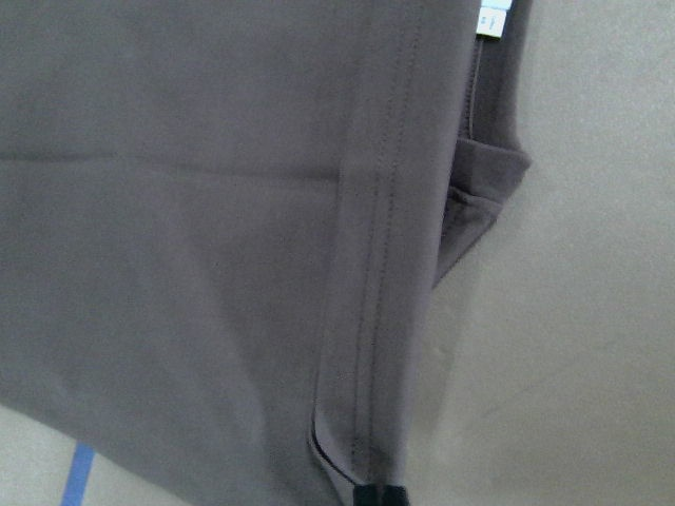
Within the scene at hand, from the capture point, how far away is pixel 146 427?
0.630 feet

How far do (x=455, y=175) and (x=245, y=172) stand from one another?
0.273 feet

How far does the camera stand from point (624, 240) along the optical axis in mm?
160

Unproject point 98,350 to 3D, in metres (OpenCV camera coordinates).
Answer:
(-0.101, 0.042, 0.204)

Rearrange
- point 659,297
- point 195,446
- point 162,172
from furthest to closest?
point 162,172
point 195,446
point 659,297

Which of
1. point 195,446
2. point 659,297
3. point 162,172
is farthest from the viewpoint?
point 162,172

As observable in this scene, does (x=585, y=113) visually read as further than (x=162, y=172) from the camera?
No

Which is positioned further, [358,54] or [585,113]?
[358,54]

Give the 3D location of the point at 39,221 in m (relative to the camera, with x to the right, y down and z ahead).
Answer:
(-0.136, -0.013, 0.222)

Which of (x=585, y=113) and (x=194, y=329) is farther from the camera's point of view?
(x=194, y=329)

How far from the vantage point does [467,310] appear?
0.170 meters

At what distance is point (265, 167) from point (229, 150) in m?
0.018

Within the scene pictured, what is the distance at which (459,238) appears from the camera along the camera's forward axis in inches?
6.70

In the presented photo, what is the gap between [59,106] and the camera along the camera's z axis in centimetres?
22.9

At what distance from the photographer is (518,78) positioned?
0.175 metres

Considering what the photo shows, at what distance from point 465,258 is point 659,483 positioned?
0.090m

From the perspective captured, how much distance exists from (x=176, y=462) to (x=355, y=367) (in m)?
0.081

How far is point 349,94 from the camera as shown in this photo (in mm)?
190

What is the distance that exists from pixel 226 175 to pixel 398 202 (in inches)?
2.90

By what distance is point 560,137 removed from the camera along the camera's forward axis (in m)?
0.170

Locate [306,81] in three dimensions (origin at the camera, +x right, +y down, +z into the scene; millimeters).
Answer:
(-13, -68, 196)

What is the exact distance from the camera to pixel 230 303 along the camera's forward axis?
192 mm

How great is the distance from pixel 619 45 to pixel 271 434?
18.6cm
